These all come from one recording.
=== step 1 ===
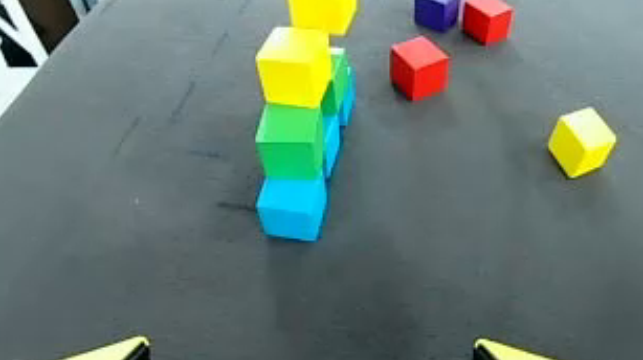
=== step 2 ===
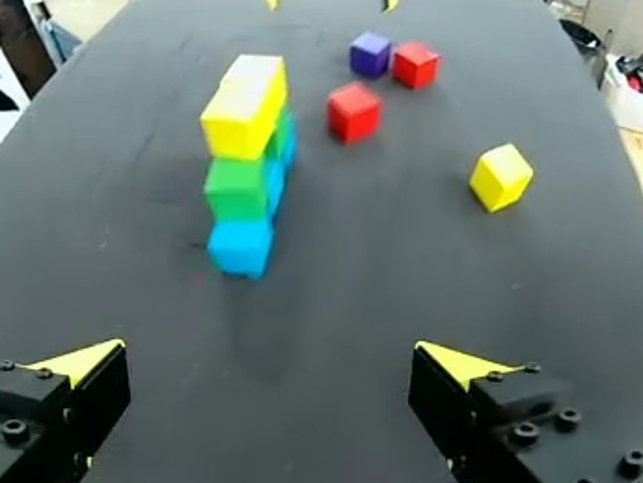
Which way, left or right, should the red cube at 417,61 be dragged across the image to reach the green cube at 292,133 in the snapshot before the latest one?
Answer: Left
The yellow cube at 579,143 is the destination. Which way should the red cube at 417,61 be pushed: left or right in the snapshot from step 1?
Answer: Right
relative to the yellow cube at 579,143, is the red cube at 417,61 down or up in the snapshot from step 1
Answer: Up
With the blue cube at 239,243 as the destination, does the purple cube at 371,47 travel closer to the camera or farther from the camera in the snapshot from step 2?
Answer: Closer
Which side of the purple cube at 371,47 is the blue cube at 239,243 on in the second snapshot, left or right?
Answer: Left
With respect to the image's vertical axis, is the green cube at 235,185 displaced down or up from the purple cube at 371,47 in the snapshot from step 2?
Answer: Down
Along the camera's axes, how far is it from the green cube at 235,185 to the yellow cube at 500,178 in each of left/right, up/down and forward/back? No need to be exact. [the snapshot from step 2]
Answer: Right by 176 mm, up by 7 mm, forward by 16 mm
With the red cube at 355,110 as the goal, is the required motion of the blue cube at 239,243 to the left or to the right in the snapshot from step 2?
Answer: Right
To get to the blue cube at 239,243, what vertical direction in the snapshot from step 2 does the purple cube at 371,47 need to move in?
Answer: Down
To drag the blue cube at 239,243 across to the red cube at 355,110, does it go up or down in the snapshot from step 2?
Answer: Up
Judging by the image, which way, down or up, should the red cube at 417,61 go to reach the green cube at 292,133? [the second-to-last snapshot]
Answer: Down
